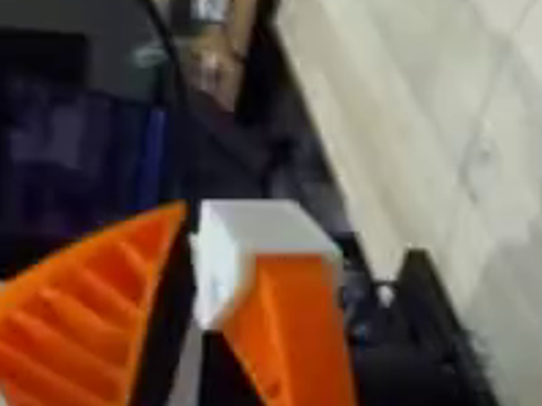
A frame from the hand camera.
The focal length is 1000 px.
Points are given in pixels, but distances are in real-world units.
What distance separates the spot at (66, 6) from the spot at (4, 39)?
Roughly 1.33 m.
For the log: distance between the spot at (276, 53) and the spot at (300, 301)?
Roughly 1.23 m.
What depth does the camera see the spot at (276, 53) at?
Roughly 1.49 m.
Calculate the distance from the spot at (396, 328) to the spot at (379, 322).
Roughly 0.03 m.
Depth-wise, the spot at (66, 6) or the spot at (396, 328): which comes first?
The spot at (396, 328).
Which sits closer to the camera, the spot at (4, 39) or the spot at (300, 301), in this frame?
The spot at (300, 301).
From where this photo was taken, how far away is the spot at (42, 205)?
Roughly 1.31 m.
